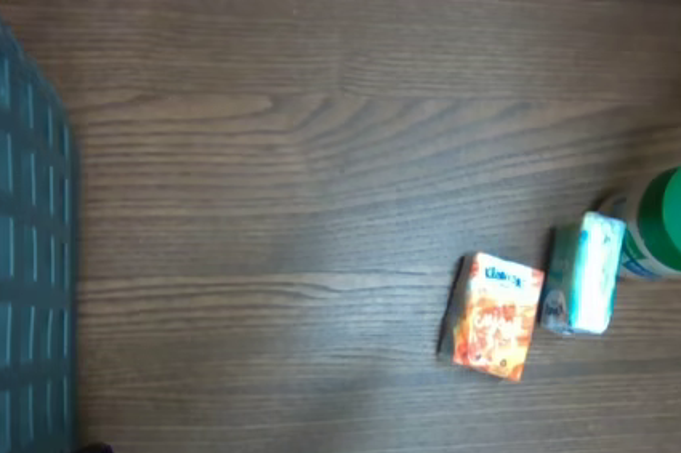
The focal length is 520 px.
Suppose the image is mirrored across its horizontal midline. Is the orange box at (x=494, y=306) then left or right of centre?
right
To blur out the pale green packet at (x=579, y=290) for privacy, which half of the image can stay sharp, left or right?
left
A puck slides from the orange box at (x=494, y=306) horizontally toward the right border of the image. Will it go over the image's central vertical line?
no
